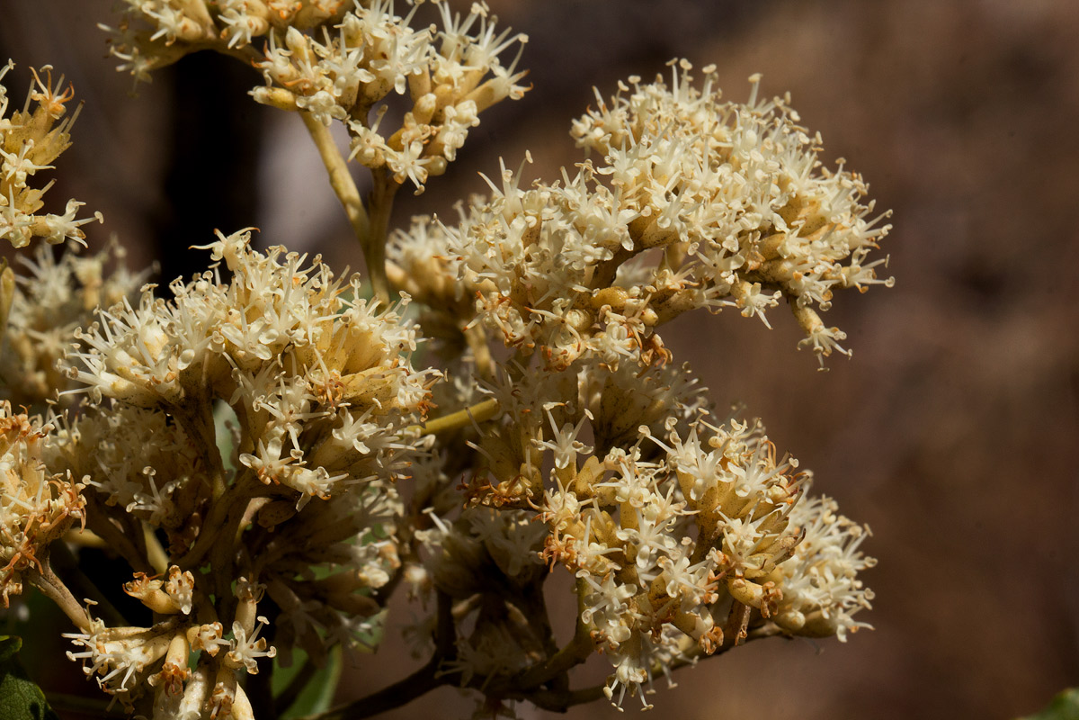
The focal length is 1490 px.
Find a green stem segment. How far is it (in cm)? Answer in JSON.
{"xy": [356, 203], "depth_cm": 18.7}
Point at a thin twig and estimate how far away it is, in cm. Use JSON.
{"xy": [459, 418], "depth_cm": 17.5}
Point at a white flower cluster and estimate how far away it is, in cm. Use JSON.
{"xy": [654, 229], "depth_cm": 16.5}
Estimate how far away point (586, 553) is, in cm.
16.2
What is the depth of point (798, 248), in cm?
17.0
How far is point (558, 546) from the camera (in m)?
0.161
